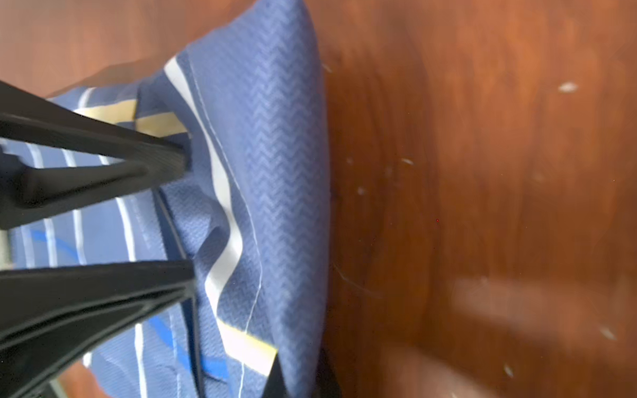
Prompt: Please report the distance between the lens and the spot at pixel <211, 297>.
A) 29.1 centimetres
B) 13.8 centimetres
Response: B

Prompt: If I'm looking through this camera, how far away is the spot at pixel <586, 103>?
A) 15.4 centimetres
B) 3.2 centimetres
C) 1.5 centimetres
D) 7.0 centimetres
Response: D

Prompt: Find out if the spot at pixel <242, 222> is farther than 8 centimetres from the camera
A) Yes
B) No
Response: A

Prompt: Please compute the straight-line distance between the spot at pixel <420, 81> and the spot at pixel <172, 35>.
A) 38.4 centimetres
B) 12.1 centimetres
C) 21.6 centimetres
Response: B

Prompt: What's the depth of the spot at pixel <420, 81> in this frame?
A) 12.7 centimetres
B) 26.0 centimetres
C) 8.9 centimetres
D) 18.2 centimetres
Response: C

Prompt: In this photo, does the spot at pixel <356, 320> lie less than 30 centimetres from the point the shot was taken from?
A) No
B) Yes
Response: B

